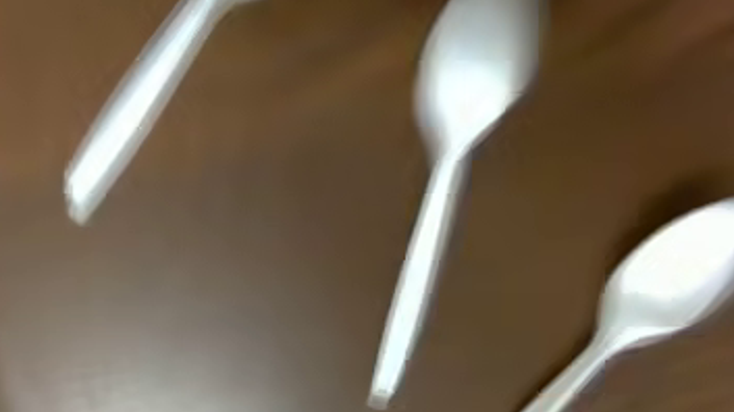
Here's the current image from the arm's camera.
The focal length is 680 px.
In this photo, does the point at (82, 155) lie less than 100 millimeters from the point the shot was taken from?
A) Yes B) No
B
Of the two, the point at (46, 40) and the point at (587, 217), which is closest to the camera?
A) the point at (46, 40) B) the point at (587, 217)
A
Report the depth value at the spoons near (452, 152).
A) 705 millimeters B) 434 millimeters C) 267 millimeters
C
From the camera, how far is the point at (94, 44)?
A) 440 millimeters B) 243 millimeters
B
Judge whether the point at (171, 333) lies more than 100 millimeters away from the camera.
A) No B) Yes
B
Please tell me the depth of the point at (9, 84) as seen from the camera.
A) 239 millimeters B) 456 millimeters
A
